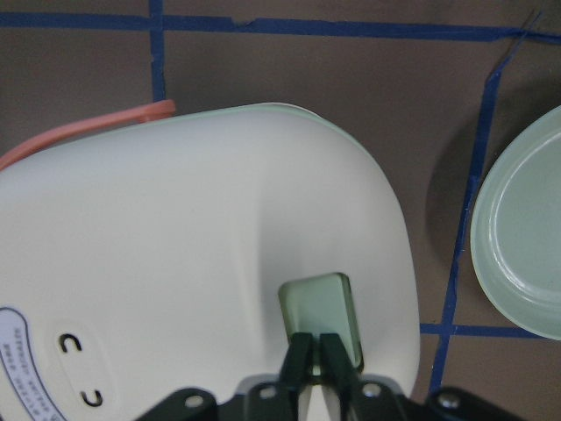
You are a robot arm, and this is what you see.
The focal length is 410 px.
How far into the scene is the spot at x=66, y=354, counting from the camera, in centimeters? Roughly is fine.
16 cm
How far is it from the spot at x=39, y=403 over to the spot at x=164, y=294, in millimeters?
78 mm
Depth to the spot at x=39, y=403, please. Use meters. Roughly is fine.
0.17 m
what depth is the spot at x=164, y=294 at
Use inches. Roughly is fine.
6 in
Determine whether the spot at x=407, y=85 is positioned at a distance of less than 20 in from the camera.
yes
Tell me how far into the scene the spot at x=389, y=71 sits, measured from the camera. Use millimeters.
293 mm
